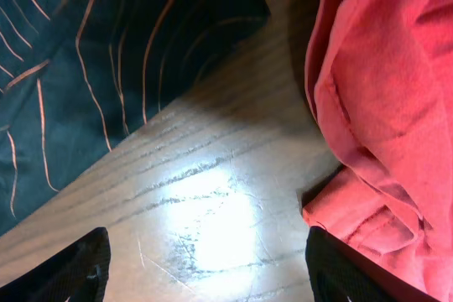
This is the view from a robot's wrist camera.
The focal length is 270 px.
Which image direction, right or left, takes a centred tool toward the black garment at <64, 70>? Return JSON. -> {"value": "left"}
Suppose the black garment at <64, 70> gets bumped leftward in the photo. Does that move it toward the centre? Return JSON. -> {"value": "no"}
